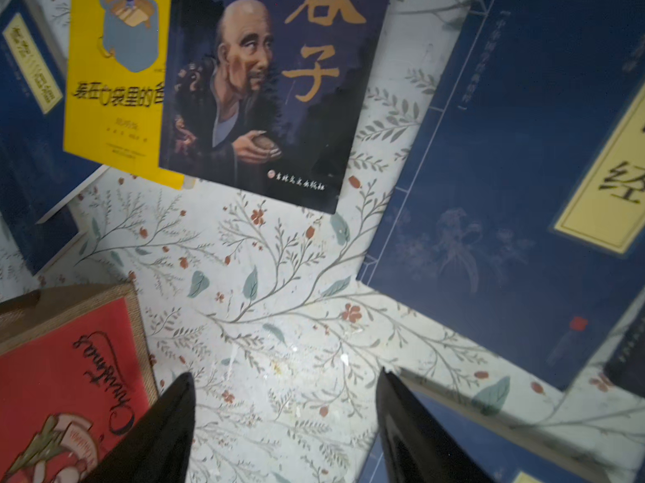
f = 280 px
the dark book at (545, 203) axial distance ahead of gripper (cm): 9
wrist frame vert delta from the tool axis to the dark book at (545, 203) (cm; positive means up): 3
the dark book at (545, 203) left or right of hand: right
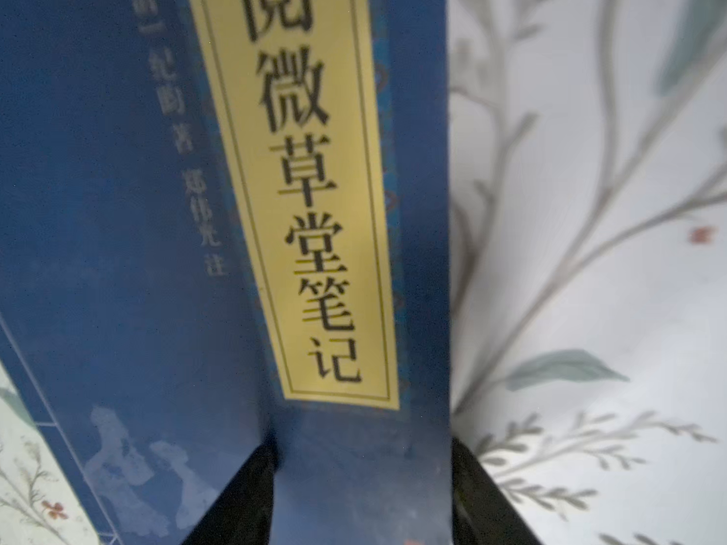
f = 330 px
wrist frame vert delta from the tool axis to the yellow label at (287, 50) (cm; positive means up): 10
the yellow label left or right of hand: left
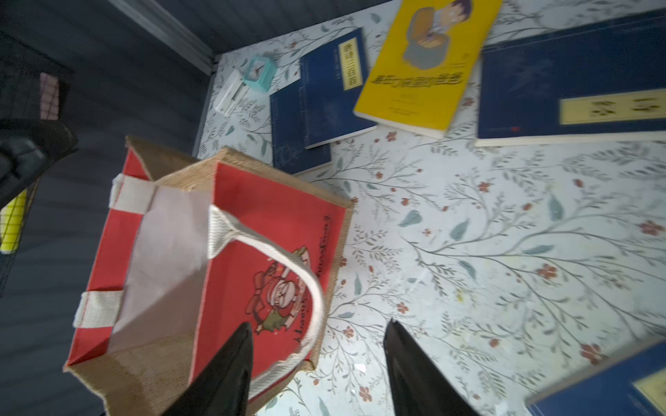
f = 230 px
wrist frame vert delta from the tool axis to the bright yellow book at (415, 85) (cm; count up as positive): 8
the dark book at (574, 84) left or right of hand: right
